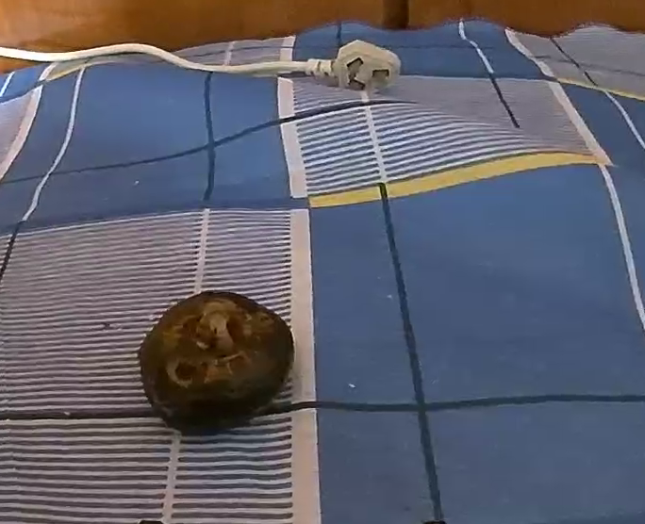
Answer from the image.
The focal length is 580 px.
<question>Quick one: depth of pixel x=397, y=450, in millimetres? A rough figure will do.</question>
<answer>162 mm</answer>
<question>distance camera pixel x=247, y=340
Report lengths in millimetres. A rough figure will do.</question>
<answer>169 mm</answer>
<question>Estimate the true distance between pixel x=64, y=118 and pixel x=397, y=450. Report lengths in millimetres. A rough figure will do.</question>
<answer>288 mm</answer>
<question>How far away from the viewer does pixel x=64, y=118 sit, in millimetres? A rough figure will do.</question>
<answer>330 mm</answer>
<question>Distance between pixel x=282, y=226 and pixel x=190, y=91 please
Report lengths in millimetres. A rough figure will do.</question>
<answer>112 mm</answer>
<question>What's the depth to pixel x=282, y=226, in millimetres? A rough figure will do.</question>
<answer>244 mm</answer>
<question>Compute the depth of pixel x=388, y=162 in camera coordinates. Report lengths in millimetres. A rough figure will do.</question>
<answer>257 mm</answer>
<question>Distance of pixel x=190, y=91 from the lens, in millimetres? A rough figure will do.</question>
<answer>302 mm</answer>
